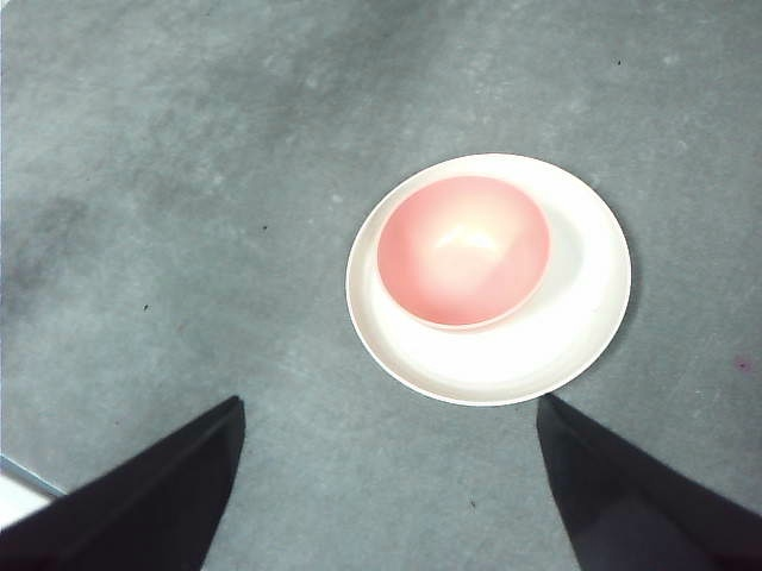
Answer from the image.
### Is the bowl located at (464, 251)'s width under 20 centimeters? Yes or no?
Yes

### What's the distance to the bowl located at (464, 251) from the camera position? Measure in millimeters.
427 millimeters

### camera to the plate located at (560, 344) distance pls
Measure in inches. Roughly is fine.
15 inches

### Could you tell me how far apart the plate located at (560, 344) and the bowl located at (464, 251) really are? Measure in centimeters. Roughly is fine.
10 centimeters

